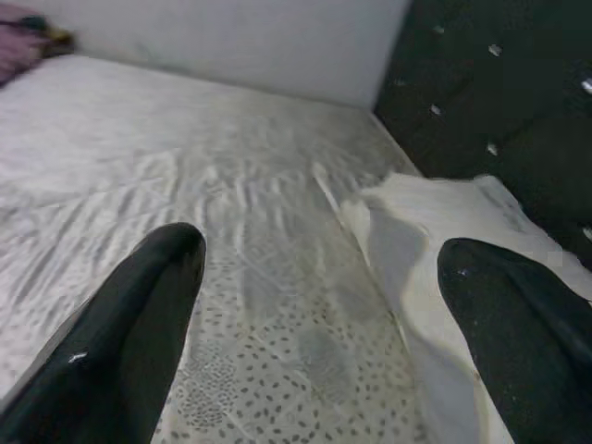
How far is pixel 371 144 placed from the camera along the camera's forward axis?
1149mm

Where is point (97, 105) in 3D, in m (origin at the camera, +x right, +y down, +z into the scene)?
(-0.503, -0.290, 0.938)

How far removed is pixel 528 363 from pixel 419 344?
0.426 metres

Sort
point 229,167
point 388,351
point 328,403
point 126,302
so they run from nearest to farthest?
1. point 126,302
2. point 328,403
3. point 388,351
4. point 229,167

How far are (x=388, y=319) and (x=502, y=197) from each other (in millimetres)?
306

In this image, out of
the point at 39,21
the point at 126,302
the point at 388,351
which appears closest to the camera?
the point at 126,302

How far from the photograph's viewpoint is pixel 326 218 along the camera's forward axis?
77.1 centimetres

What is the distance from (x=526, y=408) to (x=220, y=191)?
721 mm

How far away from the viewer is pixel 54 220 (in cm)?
58.2

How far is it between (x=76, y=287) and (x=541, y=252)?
624 mm

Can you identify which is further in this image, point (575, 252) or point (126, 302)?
point (575, 252)

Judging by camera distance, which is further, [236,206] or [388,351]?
[236,206]

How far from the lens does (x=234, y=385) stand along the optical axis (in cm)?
43.5

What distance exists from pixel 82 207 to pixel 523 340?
682 mm

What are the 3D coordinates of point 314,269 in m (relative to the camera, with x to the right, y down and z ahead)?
(0.027, 0.080, 0.636)

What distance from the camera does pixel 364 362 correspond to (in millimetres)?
509

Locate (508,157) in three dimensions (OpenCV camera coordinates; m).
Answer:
(0.429, -0.132, 0.769)

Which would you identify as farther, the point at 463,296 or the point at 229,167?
the point at 229,167

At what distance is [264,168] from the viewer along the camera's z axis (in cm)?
87.8

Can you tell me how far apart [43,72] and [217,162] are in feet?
1.965

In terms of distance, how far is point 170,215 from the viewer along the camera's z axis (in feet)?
2.165

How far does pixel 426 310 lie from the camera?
1.537ft

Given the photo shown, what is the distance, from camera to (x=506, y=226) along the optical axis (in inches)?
21.78
